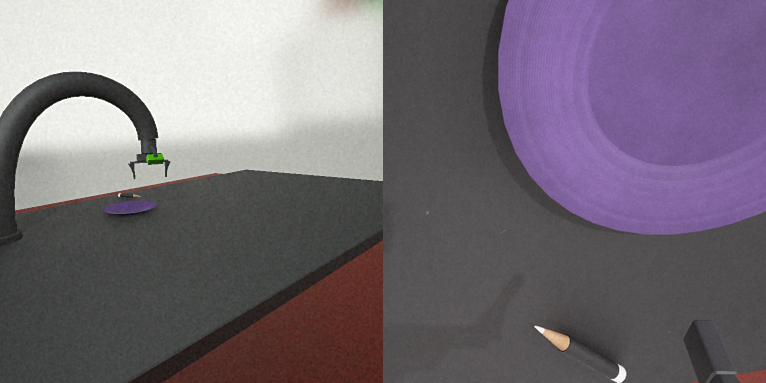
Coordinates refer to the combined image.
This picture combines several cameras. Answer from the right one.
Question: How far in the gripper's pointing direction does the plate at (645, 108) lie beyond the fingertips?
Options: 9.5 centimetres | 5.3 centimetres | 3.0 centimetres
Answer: 9.5 centimetres

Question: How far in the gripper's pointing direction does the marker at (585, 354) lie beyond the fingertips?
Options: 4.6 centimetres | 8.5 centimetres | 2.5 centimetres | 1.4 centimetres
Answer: 8.5 centimetres

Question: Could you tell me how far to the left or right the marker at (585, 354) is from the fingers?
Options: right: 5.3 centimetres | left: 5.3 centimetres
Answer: right: 5.3 centimetres

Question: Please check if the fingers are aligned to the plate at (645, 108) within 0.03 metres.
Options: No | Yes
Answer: No

